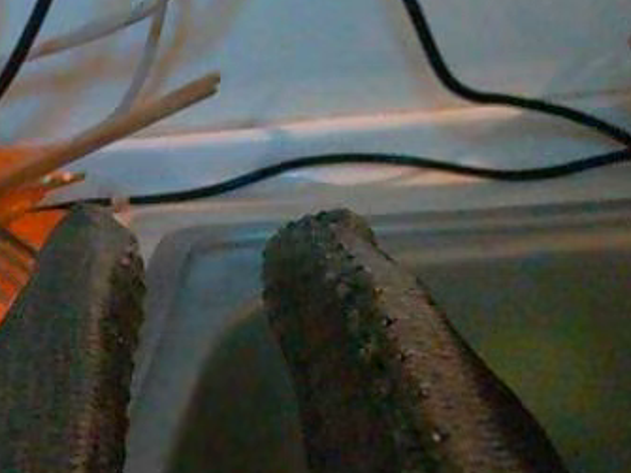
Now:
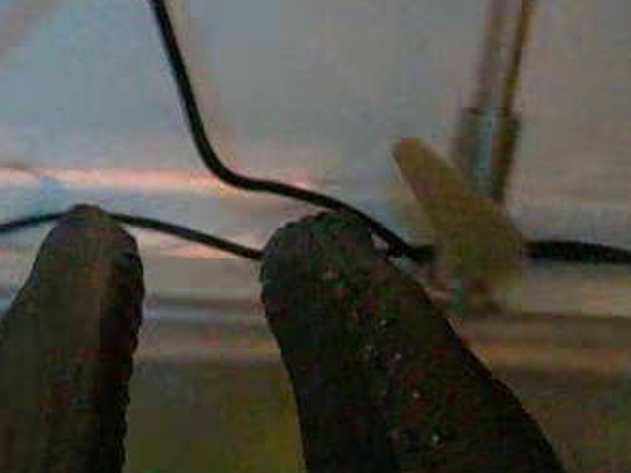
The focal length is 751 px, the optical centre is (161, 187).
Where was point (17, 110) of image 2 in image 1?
[249, 72]
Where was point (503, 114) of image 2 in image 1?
out of view
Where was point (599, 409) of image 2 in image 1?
out of view
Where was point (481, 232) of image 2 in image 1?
out of view
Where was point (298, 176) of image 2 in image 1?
[525, 93]
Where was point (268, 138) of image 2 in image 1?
[491, 61]
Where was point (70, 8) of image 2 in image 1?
out of view
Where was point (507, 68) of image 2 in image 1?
out of view
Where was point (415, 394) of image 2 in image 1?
on the gripper
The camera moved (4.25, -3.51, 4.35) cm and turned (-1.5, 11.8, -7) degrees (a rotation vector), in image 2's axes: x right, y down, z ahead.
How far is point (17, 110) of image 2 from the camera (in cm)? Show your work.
Match in image 1: (249, 72)
Lens distortion: small
With the camera's turn undone = (249, 72) rotated by (1.5, -11.8, 7) degrees = (109, 55)
Parallax in x = 109 − 17 = 92 px
Pixels from centre = 109 − 161 = -52 px
Depth = (focal length × move right − pixels from centre × move ahead) ÷ parallax = (751 × 4.25 − (-52) × 4.35) ÷ 92 = (3191.75 − (-226.2)) ÷ 92 = 3417.95 ÷ 92 = 37.2 cm
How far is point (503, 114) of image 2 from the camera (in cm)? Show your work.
Match in image 1: out of view, so can't triangulate
Estimated depth ≈ 32.3 cm
